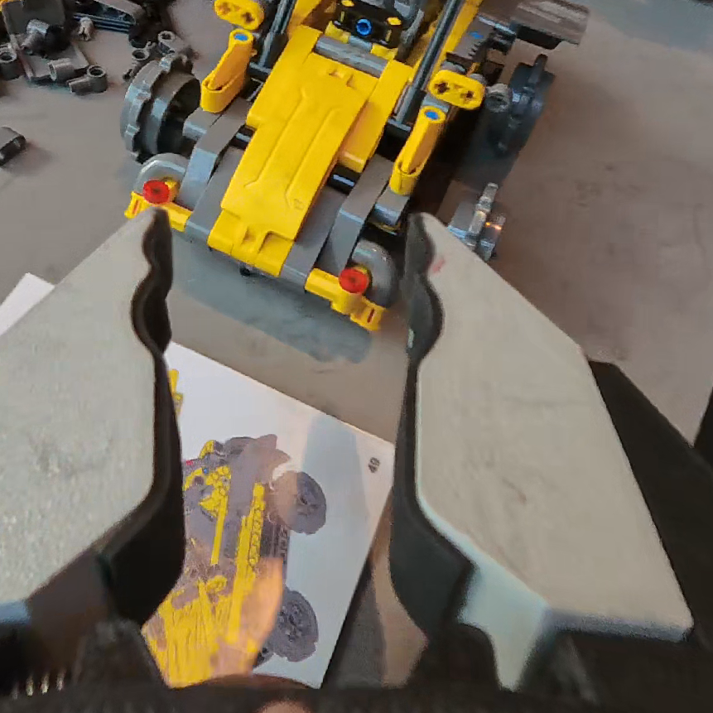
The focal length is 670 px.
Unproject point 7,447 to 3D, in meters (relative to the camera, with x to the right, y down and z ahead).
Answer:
(-0.042, 0.010, 0.077)

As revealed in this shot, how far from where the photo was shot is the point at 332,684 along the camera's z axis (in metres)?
0.17

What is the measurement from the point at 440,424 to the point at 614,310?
0.18 m

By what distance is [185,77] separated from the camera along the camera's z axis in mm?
211

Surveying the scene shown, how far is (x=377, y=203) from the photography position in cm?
19.3

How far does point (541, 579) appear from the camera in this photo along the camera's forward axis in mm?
70

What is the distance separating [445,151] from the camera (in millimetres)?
236

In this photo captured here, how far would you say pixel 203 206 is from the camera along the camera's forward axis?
190 mm

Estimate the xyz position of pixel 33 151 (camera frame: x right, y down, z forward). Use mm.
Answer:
(-118, -75, 224)

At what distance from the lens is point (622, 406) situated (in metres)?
0.09

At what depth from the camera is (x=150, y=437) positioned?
80 mm

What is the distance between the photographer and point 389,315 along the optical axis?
0.22 m

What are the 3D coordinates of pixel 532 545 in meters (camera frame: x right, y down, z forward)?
(0.017, 0.019, 0.073)
